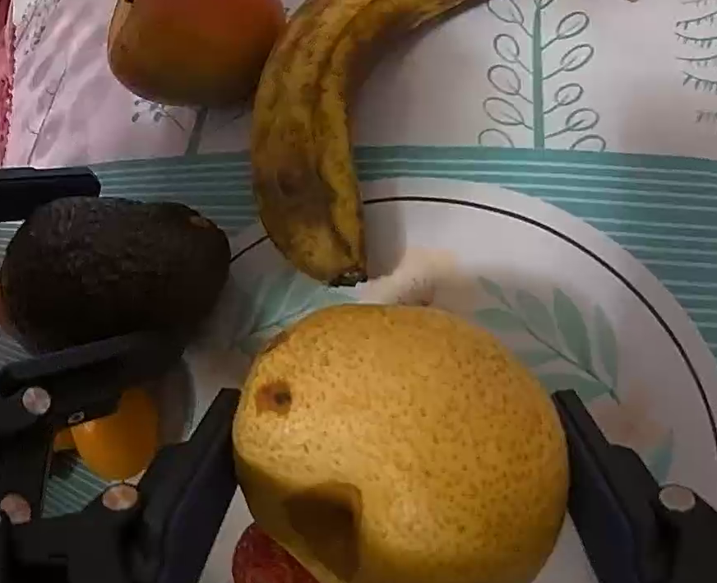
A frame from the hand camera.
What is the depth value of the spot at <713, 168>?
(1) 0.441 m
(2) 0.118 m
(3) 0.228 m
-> 2
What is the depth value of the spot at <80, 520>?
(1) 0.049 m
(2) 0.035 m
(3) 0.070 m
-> 3
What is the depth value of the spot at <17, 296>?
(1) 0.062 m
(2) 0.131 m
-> 2
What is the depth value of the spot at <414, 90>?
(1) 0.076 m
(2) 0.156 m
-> 2
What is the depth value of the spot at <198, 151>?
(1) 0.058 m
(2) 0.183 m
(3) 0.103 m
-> 2
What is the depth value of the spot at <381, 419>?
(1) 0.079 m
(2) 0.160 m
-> 1
